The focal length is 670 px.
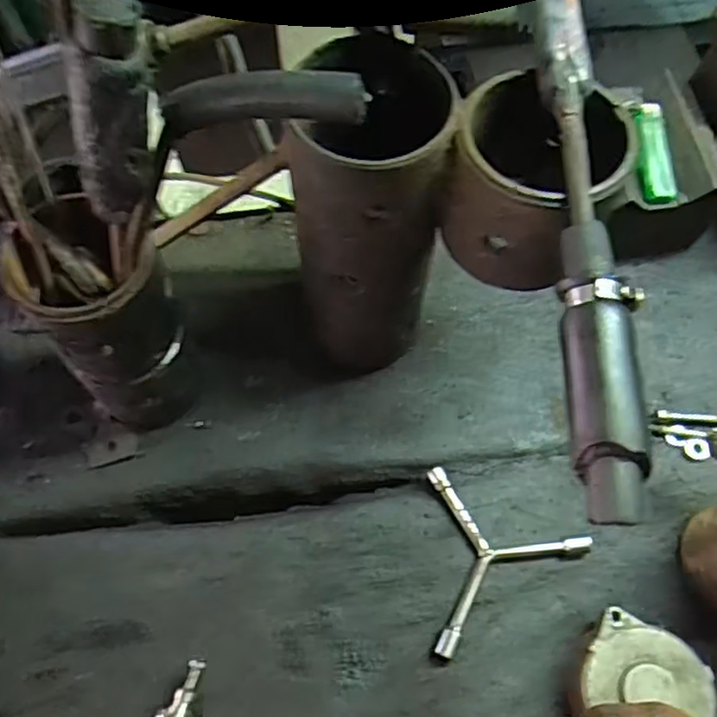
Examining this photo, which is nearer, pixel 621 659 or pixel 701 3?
pixel 621 659

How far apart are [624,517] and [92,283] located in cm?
30.2

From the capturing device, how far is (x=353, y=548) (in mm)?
479

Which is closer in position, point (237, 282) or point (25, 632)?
point (25, 632)

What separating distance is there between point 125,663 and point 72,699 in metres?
0.037

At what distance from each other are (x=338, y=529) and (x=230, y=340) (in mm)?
169

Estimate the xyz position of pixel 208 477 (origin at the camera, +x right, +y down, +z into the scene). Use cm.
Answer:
(-11.2, 8.9, 50.0)

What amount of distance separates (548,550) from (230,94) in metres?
0.359

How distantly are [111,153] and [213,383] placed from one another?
10.48 inches

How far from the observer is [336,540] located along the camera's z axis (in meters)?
0.480

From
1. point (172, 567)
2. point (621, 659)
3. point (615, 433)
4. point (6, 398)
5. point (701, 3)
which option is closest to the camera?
point (615, 433)

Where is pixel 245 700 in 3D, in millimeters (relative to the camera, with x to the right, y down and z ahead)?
(-74, 225, 442)

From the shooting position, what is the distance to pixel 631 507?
0.806 feet

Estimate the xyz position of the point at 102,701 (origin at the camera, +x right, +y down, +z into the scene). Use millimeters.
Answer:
(-164, 220, 430)

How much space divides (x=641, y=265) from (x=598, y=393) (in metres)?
0.355

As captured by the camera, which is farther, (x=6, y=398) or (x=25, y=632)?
(x=6, y=398)

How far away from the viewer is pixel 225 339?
529 millimetres

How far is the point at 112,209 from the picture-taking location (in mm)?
302

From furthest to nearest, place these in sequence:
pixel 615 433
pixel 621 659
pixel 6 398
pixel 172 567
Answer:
pixel 6 398 > pixel 172 567 > pixel 621 659 > pixel 615 433

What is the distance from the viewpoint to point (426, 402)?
516 millimetres

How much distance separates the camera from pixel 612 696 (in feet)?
1.334

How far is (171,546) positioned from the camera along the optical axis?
1.535 ft

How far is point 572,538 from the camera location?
1.530 ft
